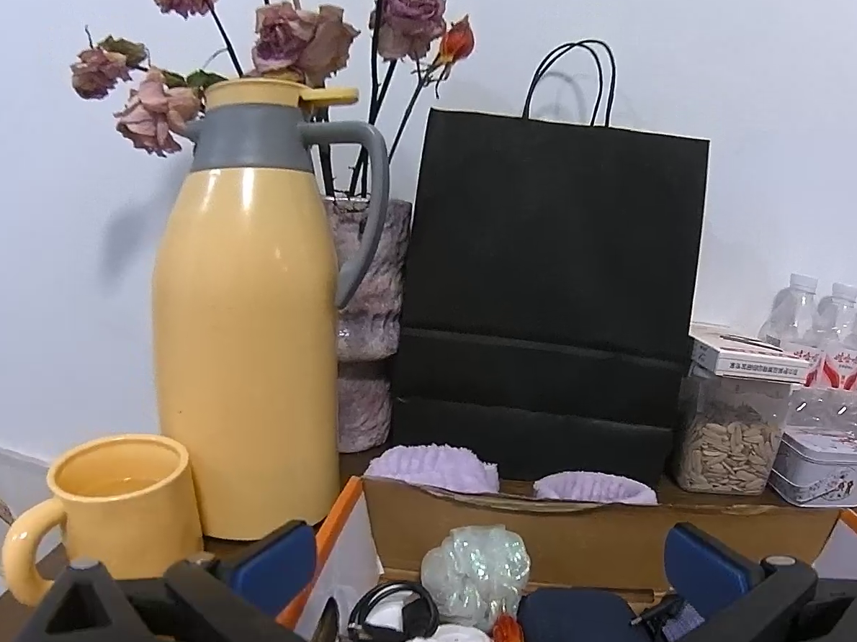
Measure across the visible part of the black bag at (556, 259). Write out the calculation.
Physical size ≈ 25.0 cm
Opposite edges: (410, 242), (695, 276)
Size in the image = √((695 - 410)² + (276 - 242)²) = 287 px
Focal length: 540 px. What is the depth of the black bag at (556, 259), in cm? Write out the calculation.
Distance from the camera = focal length · physical size / size in the image = 540 · 25.0 / 287 = 47.0 cm
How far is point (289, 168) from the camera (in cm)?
31.0
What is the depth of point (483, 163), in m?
0.43
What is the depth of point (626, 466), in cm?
48.3
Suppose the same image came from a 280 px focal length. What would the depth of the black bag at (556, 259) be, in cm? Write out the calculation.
Distance from the camera = focal length · physical size / size in the image = 280 · 25.0 / 287 = 24.4 cm
